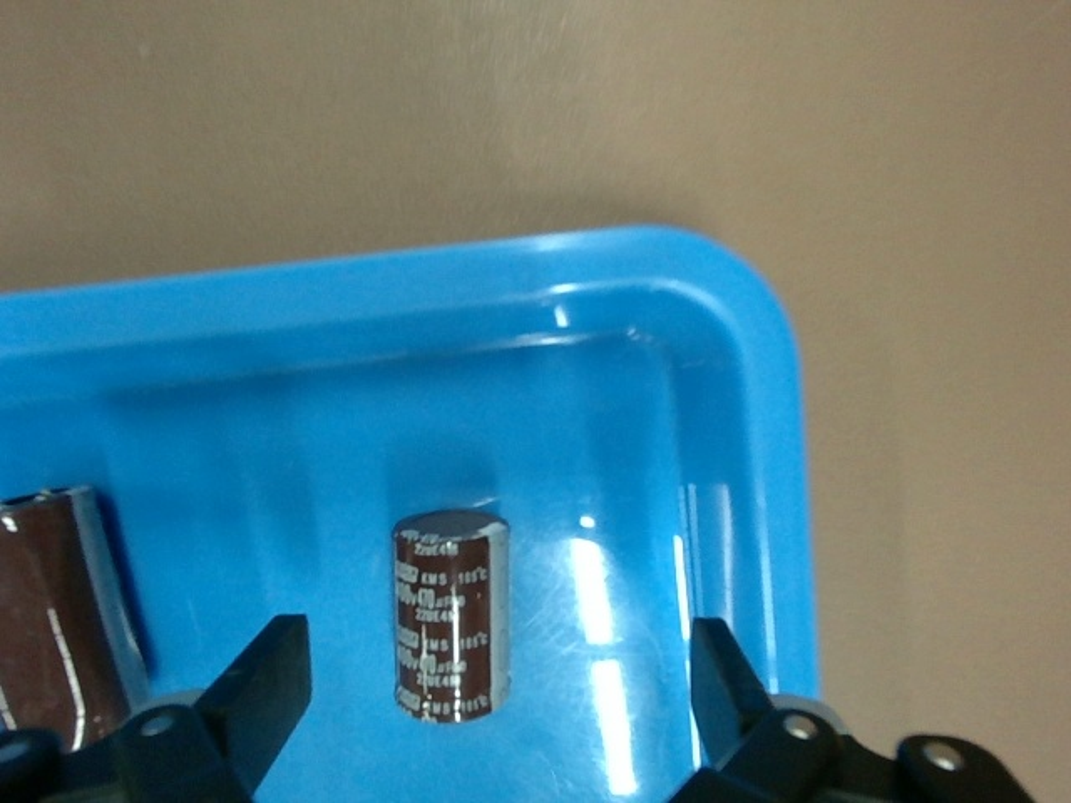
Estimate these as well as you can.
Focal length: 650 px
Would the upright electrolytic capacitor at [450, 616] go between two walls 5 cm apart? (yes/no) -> Yes
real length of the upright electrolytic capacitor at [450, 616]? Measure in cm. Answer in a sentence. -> In the real world, the longest dimension of the upright electrolytic capacitor at [450, 616] is about 5.2 cm.
